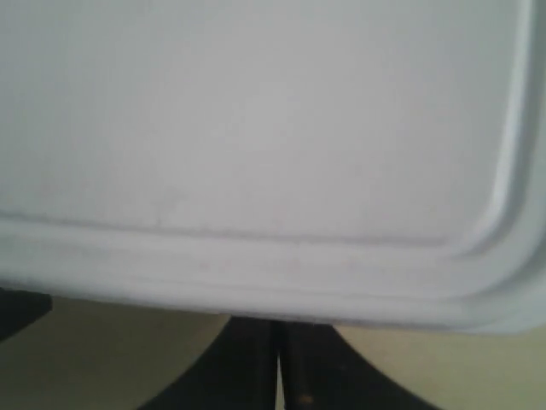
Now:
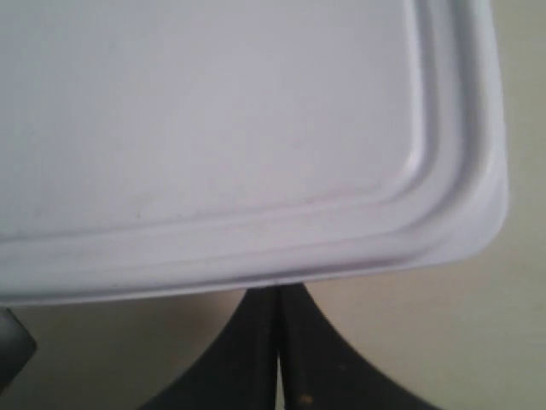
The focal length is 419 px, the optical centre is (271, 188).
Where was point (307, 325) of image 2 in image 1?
on the gripper
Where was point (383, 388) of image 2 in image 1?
on the gripper
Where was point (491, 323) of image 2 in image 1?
out of view
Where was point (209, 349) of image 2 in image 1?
on the gripper
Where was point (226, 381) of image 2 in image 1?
on the gripper
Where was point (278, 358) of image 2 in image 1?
on the gripper
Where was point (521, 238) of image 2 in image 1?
out of view
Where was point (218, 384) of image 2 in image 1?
on the gripper
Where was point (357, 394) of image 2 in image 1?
on the gripper
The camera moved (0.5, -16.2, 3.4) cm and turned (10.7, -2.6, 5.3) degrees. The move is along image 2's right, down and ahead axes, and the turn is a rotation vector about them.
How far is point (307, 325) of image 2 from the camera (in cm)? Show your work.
Match in image 1: it moves with the camera, so can't triangulate
Estimated depth ~ 8.7 cm
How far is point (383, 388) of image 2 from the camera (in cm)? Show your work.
Match in image 1: it moves with the camera, so can't triangulate
Estimated depth ~ 6.5 cm
